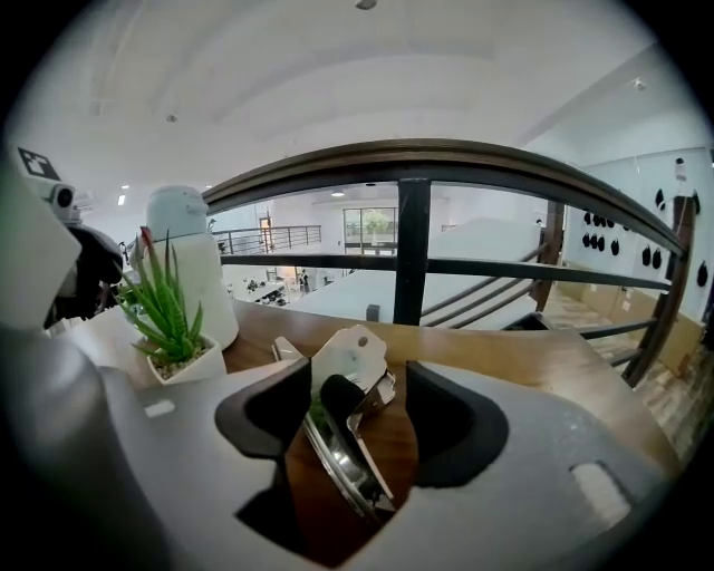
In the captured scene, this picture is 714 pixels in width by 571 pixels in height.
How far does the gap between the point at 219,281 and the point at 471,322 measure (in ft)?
6.898

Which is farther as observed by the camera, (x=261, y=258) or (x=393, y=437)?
(x=261, y=258)

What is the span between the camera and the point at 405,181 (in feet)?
0.913

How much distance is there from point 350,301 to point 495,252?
175.0cm

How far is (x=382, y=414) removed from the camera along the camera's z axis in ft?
0.343

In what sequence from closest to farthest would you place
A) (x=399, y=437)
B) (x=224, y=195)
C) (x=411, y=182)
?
(x=399, y=437)
(x=411, y=182)
(x=224, y=195)

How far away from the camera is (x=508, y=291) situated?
4.835ft

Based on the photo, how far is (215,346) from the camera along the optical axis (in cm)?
10.4

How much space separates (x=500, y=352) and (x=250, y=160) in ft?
19.783

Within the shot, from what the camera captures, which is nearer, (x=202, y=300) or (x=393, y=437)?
(x=393, y=437)

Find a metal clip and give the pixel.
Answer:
(345, 431)

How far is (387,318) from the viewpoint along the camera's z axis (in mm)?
1974

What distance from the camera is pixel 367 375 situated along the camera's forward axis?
10.4 centimetres

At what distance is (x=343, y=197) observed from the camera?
553.7 centimetres

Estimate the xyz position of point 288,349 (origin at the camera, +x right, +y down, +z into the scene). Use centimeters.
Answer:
(-6.8, 6.9, 15.8)

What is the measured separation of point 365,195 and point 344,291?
4442 mm

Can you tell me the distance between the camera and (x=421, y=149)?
0.780 feet

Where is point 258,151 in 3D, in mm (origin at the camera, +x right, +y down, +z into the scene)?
(-2664, -3555, 3577)
